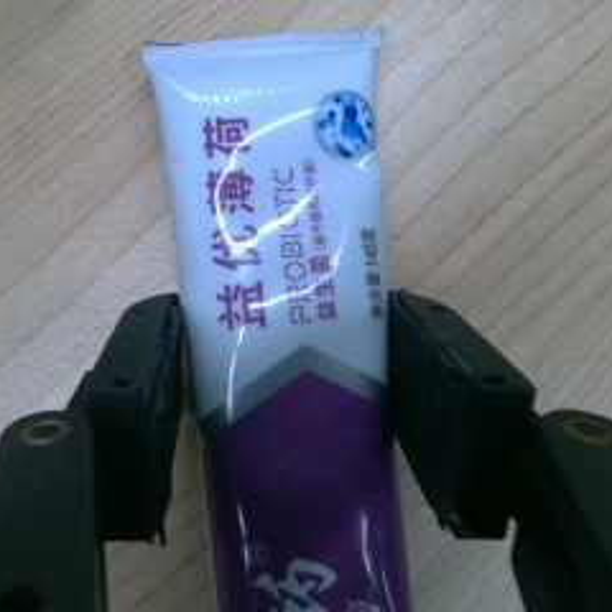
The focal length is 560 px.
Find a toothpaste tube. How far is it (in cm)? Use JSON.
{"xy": [261, 98], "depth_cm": 10.1}
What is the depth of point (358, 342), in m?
0.083
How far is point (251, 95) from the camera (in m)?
0.101
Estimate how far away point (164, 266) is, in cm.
11.4
